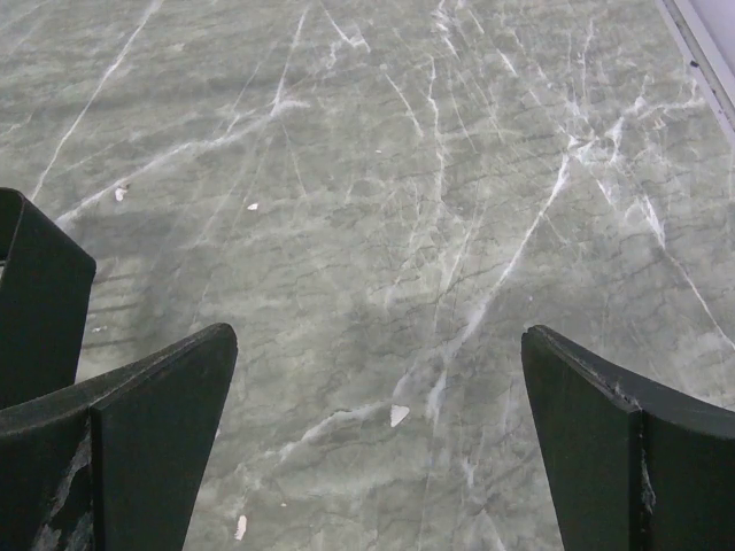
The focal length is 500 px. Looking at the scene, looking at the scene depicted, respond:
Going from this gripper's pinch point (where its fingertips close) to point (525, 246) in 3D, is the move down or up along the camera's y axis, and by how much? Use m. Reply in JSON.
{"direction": "up", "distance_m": 0.033}

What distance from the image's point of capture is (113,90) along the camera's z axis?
323 mm

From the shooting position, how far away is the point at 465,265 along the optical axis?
24.1cm

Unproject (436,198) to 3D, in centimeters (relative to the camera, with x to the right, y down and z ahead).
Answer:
(3.7, -4.1, 26.2)

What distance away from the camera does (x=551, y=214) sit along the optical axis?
0.825 ft

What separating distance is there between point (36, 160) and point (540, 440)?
31.2 cm

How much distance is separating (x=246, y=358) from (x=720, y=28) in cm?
38.7

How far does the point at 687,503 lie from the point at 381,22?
0.340 m

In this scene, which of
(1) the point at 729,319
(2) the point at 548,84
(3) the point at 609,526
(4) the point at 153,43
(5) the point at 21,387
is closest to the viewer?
(3) the point at 609,526

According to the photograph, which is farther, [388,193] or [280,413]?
[388,193]

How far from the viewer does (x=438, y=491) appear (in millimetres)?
194

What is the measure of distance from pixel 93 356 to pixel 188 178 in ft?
0.347

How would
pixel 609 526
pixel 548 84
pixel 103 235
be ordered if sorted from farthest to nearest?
pixel 548 84, pixel 103 235, pixel 609 526

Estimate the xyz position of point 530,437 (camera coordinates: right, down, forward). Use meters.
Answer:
(0.067, 0.067, 0.201)

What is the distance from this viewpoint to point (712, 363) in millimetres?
208

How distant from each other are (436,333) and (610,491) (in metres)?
0.141

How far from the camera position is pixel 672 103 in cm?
28.0

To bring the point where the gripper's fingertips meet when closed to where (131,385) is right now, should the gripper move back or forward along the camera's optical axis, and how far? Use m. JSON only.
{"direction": "back", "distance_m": 0.053}

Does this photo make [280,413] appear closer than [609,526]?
No

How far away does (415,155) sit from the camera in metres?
0.277

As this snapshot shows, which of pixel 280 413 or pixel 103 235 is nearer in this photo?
pixel 280 413

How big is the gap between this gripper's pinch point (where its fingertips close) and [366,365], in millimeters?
76

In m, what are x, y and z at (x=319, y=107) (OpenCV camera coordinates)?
(-0.028, -0.101, 0.301)

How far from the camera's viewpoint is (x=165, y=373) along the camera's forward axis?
0.358 feet

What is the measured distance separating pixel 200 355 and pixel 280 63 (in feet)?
0.822

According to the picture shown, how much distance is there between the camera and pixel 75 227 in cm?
27.3

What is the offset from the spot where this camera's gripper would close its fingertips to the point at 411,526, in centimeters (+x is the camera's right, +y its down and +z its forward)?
(1.4, 7.8, 4.0)
